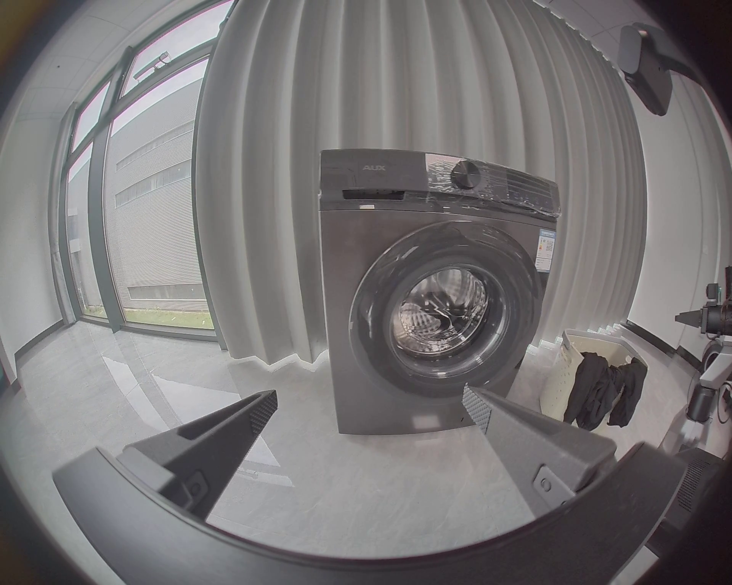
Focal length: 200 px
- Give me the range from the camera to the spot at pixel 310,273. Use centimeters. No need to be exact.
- 85 centimeters
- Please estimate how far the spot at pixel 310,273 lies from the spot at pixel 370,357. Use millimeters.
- 527 millimeters
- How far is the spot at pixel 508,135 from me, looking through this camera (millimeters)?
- 646 millimeters
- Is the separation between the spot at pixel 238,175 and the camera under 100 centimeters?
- Yes
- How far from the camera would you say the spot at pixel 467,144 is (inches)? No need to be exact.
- 27 inches
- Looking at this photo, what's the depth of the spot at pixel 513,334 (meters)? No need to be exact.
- 0.43 meters
